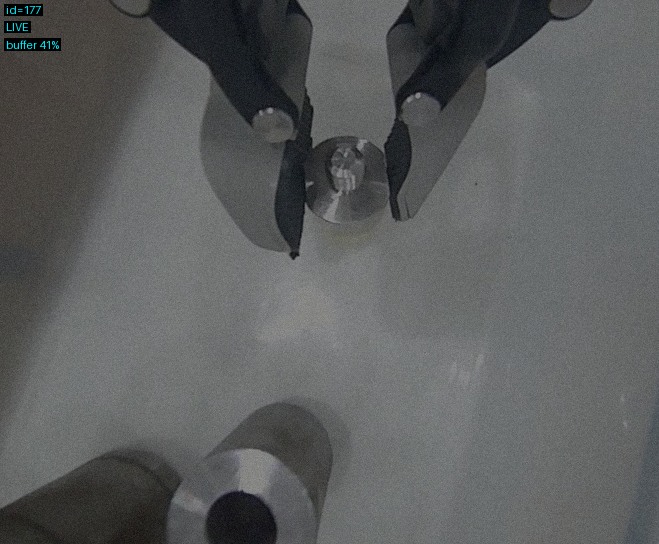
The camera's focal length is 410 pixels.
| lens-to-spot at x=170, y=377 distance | 16.2 cm |
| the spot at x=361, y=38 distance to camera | 17.0 cm |
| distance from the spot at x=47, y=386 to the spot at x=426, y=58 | 18.0 cm |
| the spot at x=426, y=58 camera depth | 7.5 cm |
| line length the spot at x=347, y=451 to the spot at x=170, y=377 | 7.1 cm |
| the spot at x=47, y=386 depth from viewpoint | 16.4 cm |
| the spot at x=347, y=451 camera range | 15.6 cm |
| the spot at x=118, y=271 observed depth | 16.7 cm |
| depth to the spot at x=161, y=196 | 16.9 cm |
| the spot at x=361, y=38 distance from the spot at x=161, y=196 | 11.1 cm |
